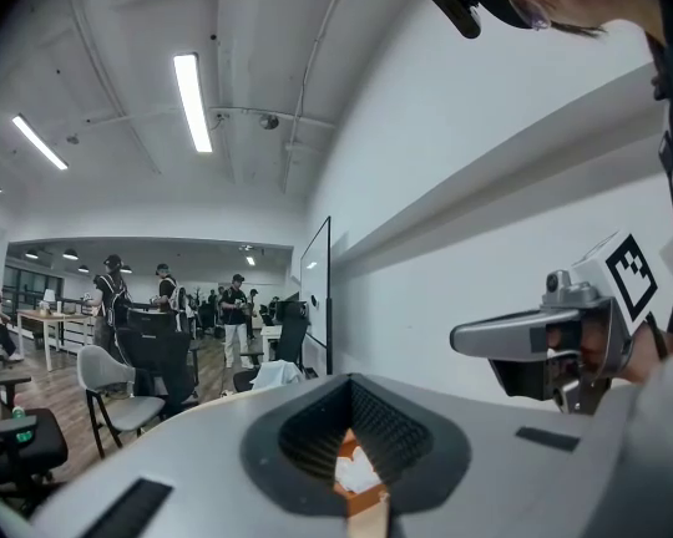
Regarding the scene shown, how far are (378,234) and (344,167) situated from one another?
871 mm

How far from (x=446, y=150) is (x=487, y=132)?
0.527 feet

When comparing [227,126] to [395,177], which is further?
[227,126]

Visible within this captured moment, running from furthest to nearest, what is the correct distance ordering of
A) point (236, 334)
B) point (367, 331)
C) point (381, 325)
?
point (236, 334)
point (367, 331)
point (381, 325)

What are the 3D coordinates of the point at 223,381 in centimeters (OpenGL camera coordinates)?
(-154.6, -148.9, -207.2)

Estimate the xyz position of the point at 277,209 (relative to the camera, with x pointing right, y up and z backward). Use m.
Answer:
(-1.049, 1.057, -3.222)

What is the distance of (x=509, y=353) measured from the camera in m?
0.102

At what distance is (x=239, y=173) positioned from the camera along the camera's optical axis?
279.7 centimetres

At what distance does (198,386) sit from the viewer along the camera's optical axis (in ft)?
5.925

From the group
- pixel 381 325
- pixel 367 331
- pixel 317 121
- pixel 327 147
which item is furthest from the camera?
pixel 327 147

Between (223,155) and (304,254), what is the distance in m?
2.129

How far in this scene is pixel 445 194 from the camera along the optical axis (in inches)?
24.04

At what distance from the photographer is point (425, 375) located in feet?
2.315

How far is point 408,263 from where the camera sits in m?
0.924

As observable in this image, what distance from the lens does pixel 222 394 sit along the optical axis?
171.1 cm

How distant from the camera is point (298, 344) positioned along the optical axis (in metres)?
1.489

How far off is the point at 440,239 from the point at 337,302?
128.1 cm

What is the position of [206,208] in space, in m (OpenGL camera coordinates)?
(-2.158, 1.030, -2.750)

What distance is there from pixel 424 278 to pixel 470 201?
383 millimetres

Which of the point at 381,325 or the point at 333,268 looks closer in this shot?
the point at 381,325

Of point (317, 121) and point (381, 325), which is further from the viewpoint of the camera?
point (317, 121)

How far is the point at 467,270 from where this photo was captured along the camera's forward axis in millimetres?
597

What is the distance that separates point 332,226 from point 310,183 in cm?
175.1
